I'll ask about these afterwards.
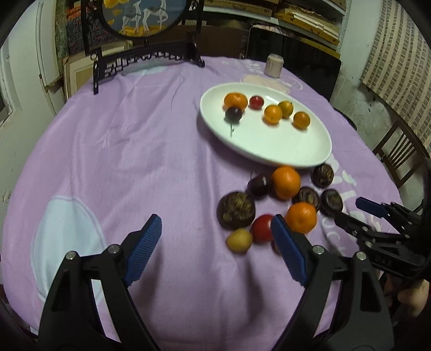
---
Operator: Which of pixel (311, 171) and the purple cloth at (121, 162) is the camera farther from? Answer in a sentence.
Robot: Pixel (311, 171) is more distant.
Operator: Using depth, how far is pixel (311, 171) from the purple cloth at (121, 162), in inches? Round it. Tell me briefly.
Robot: Approximately 11 in.
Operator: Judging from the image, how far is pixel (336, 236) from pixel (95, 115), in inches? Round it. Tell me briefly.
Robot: Around 19 in, point to point.
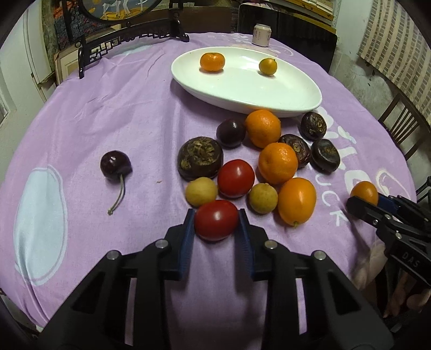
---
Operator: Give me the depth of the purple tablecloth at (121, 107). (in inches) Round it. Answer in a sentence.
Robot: It's about 8 in away.
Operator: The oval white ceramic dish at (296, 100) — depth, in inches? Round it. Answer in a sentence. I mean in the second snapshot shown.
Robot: I'd say 9 in.
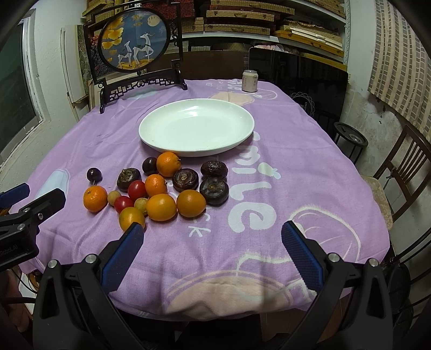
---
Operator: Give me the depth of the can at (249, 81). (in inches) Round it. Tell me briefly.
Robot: About 22 in.
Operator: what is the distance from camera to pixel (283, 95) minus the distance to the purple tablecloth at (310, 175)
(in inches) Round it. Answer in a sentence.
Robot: Depth difference is 13 in.
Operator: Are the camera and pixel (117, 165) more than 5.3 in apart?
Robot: Yes.
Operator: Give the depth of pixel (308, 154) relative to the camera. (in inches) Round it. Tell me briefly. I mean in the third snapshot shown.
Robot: Roughly 12 in from the viewpoint.
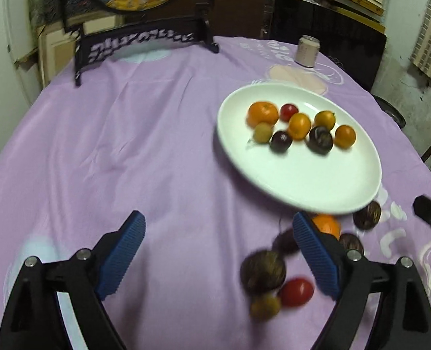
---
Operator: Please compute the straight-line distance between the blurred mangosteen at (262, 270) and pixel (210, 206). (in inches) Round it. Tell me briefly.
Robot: Roughly 3 in in a straight line.
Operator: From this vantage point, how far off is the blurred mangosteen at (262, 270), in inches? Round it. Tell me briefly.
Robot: Roughly 6 in.
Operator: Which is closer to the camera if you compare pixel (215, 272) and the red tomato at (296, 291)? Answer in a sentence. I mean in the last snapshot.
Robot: The red tomato at (296, 291) is closest.
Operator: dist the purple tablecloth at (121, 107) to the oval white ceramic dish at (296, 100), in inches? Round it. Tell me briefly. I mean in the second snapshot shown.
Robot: 11 in or so.
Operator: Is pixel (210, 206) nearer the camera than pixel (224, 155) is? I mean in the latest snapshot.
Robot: Yes.
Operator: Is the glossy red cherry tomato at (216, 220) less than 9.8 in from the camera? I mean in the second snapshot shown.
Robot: Yes.
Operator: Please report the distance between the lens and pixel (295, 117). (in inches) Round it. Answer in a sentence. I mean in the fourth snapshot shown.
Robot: Pixel (295, 117) sits about 11 in away.
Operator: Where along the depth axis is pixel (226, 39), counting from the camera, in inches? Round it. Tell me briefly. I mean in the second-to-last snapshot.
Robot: Looks like 41 in.
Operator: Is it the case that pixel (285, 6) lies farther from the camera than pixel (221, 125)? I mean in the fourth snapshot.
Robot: Yes.
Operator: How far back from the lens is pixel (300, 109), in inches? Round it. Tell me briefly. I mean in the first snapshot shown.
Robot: Looks like 13 in.
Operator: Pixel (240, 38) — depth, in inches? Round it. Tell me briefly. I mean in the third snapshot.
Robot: 40 in from the camera.
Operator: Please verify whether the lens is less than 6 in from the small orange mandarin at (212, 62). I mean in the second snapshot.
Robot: No.
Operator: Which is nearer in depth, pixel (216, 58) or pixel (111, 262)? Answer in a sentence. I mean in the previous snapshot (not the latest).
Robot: Pixel (111, 262) is closer to the camera.
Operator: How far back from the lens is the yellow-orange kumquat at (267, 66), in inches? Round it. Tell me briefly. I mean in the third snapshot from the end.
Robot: 10 in or so.
